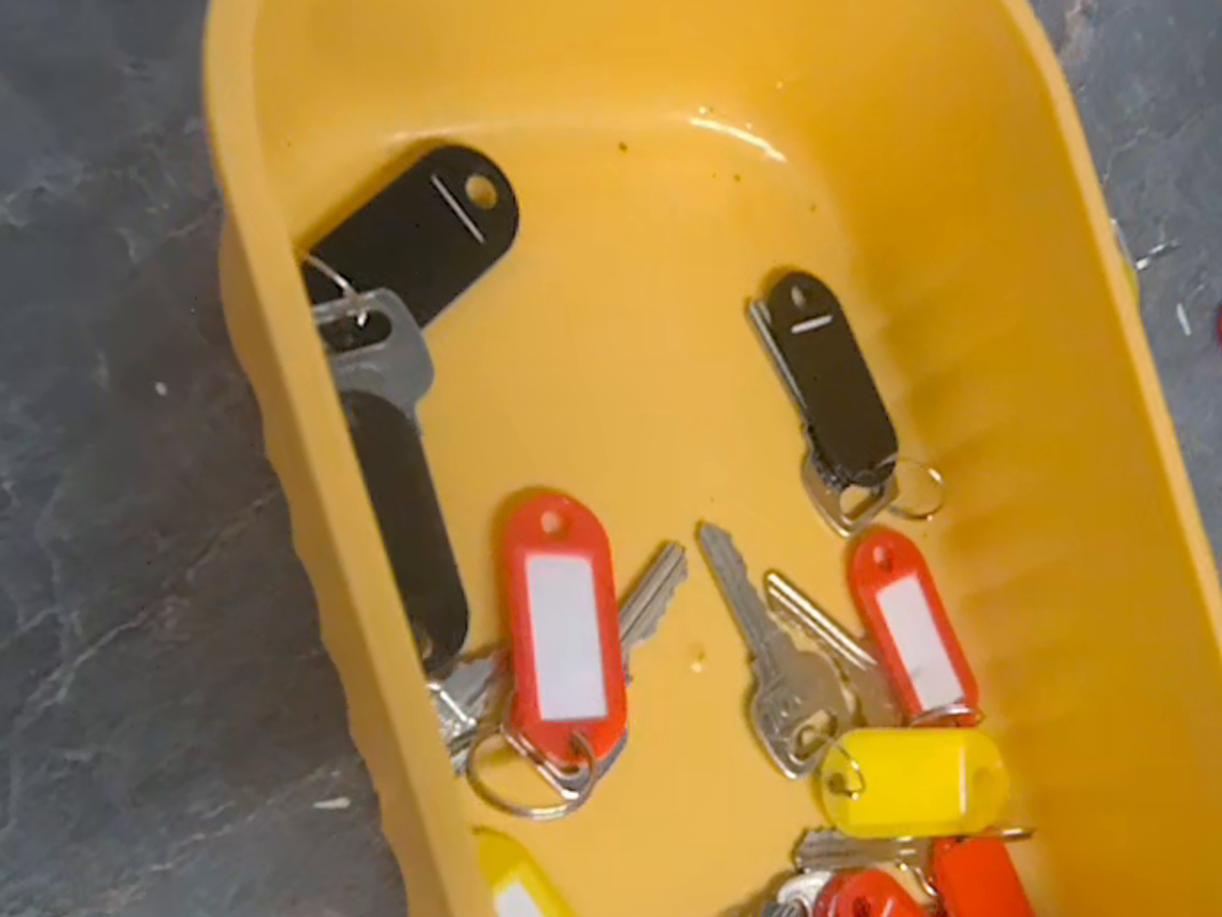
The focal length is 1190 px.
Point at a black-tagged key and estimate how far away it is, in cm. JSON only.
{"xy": [800, 313], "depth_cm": 26.9}
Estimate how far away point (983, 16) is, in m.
0.228
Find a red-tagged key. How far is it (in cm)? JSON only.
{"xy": [551, 544], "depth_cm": 22.6}
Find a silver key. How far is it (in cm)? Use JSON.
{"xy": [789, 677], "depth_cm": 25.4}
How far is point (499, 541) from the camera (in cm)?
22.6
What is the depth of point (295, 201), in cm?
21.6
